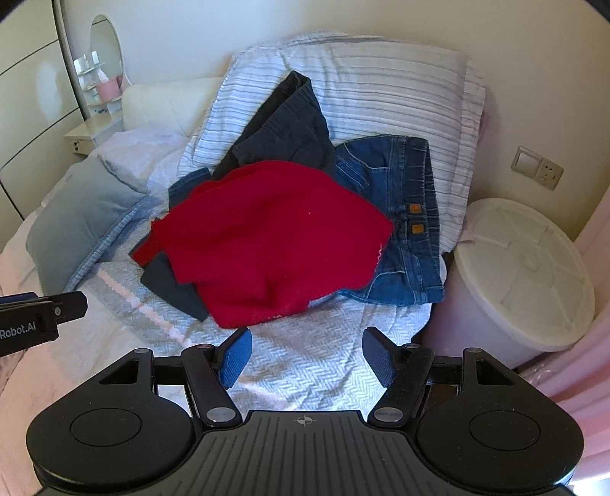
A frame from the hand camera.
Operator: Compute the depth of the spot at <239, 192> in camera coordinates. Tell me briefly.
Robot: Around 525 millimeters.
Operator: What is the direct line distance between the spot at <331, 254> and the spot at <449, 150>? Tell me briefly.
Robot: approx 362 millimeters
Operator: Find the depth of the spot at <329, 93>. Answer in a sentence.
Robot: It's 584 millimeters away.
